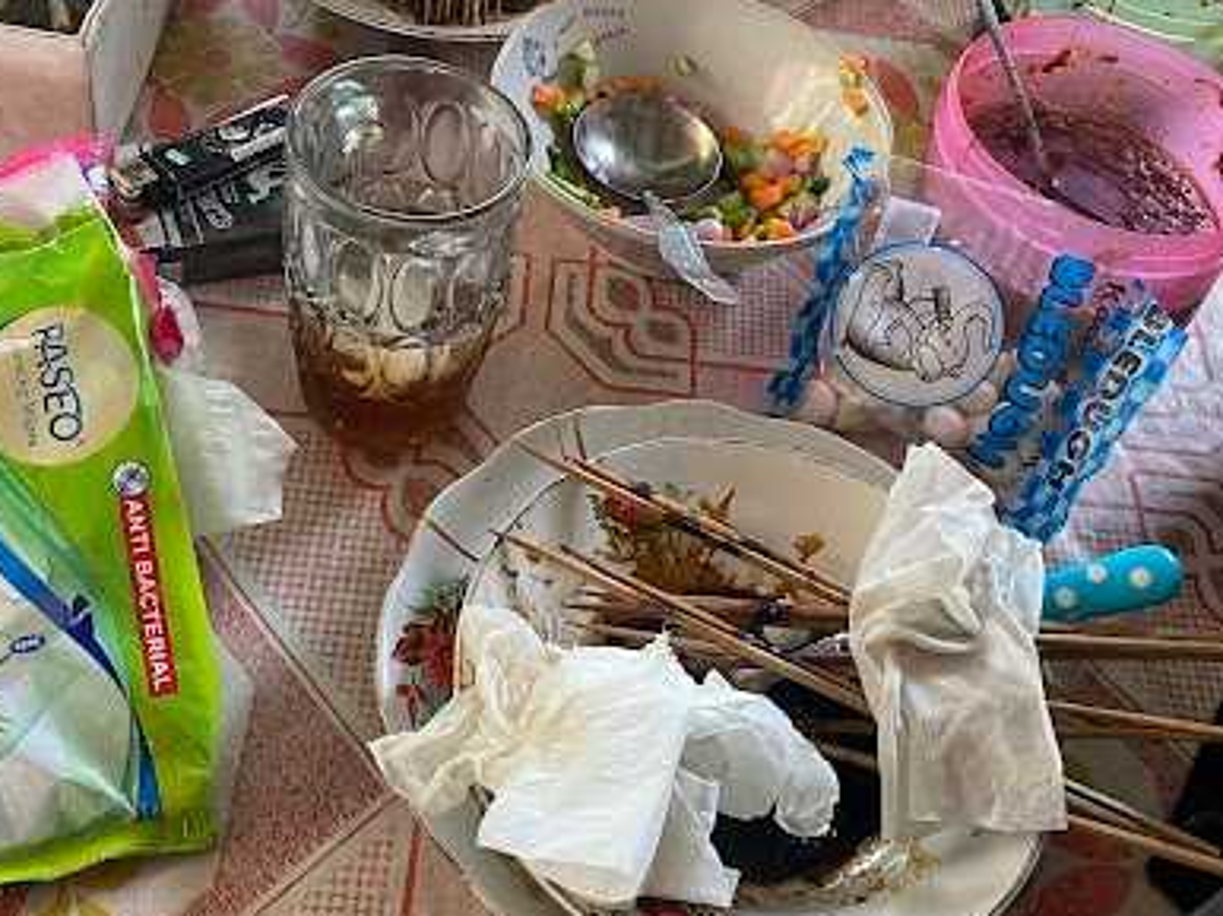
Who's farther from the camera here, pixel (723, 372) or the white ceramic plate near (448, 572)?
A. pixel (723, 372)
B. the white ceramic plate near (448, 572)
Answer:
A. pixel (723, 372)
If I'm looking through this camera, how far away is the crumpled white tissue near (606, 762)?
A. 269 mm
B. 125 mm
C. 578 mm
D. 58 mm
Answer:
C. 578 mm
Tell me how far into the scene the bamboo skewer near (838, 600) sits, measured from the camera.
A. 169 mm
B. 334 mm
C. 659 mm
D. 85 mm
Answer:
C. 659 mm
